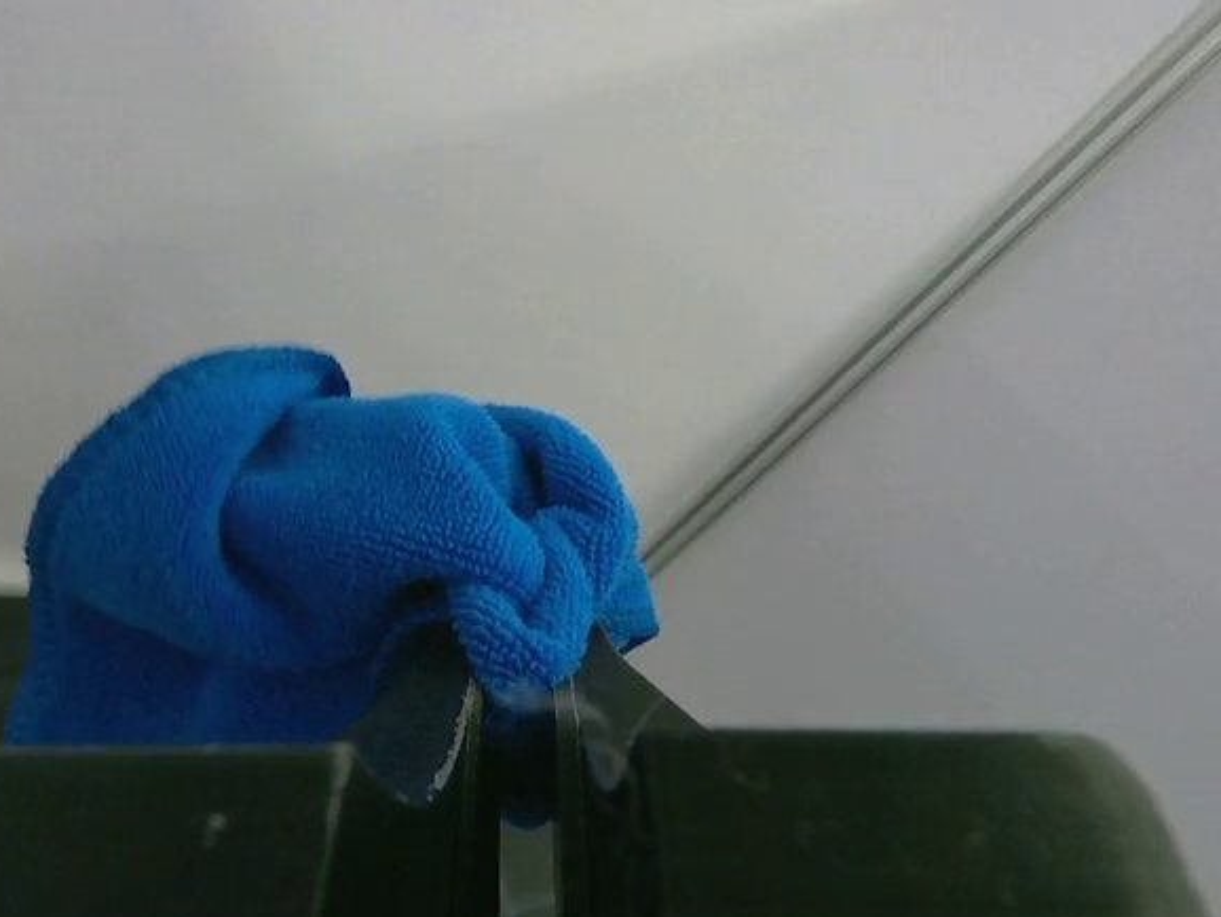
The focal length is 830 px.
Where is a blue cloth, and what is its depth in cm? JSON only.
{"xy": [241, 539], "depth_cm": 11.0}
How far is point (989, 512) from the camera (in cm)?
72.7
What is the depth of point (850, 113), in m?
0.58
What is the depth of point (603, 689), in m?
0.10
